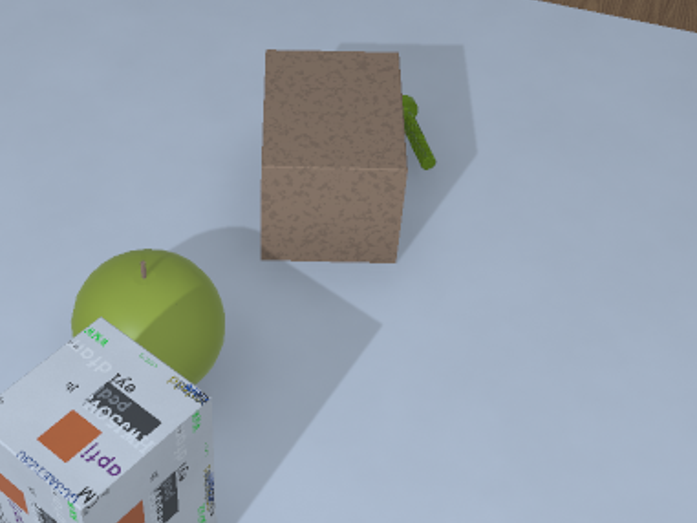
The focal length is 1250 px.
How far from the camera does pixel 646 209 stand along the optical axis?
769 millimetres

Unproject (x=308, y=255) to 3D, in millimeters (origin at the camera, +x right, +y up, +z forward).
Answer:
(-23, 4, 719)

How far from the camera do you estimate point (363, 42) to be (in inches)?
34.18

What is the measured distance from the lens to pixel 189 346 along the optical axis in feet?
1.993

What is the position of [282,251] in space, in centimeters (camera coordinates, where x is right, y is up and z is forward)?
(-3.8, 0.6, 71.6)

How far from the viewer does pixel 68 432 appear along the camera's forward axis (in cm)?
48.5

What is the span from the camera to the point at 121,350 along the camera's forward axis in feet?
1.691

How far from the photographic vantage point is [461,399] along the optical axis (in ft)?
2.170

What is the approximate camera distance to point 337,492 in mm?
616

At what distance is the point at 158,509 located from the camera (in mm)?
515

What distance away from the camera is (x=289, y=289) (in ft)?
2.322

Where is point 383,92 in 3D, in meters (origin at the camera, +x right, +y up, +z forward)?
(0.019, 0.096, 0.716)
